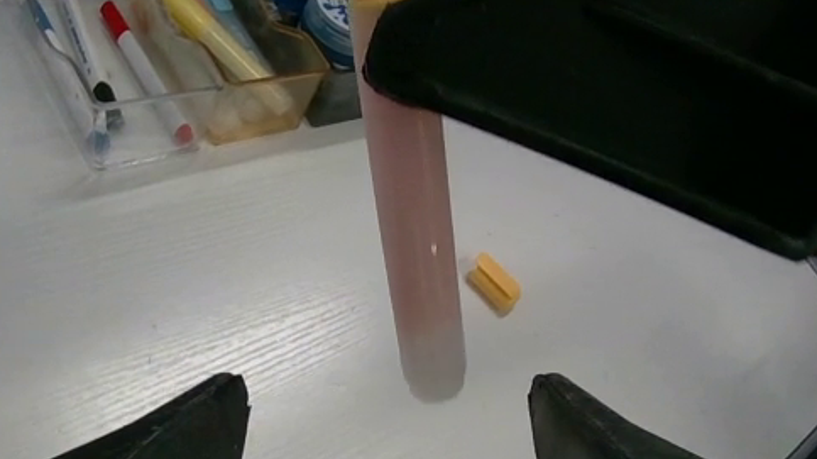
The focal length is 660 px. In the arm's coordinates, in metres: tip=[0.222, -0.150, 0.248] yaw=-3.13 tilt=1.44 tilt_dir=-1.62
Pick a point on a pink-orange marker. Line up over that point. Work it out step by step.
Pink-orange marker: at (405, 141)
Where the gripper would land: (386, 384)
Offset right in the image ~ -0.019 m (measured parallel to the ground, though from here the point appears right of the landing spot)
Offset up in the image ~ 0.015 m
Image right, in the arm's axes = (cos(yaw), sin(yaw)) = (cos(-3.13), sin(-3.13)) = (-1.000, -0.012)
Image up, in the arm's axes = (-sin(yaw), cos(yaw)) = (0.012, -1.000)
Move = offset right * image right + offset up * image up = -0.019 * (-1.000, -0.012) + 0.015 * (0.012, -1.000) = (0.019, -0.015) m
Target = tip + move = (0.222, -0.150) + (0.019, -0.015) = (0.241, -0.165) m
Distance to move = sqrt(0.019**2 + (-0.015)**2) = 0.024 m
Lined up already (within 0.02 m)? 0.024 >= 0.02, so no
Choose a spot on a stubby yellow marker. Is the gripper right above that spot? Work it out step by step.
Stubby yellow marker: at (488, 278)
Where the gripper would land: (386, 384)
Offset right in the image ~ 0.169 m
Offset up in the image ~ 0.215 m
Image right, in the arm's axes = (cos(yaw), sin(yaw)) = (cos(-3.13), sin(-3.13)) = (-1.000, -0.012)
Image up, in the arm's axes = (-sin(yaw), cos(yaw)) = (0.012, -1.000)
Move = offset right * image right + offset up * image up = 0.169 * (-1.000, -0.012) + 0.215 * (0.012, -1.000) = (-0.166, -0.217) m
Target = tip + move = (0.222, -0.150) + (-0.166, -0.217) = (0.056, -0.367) m
Distance to move = sqrt((-0.166)**2 + (-0.217)**2) = 0.273 m
Lined up (within 0.02 m)? 0.273 >= 0.02, so no
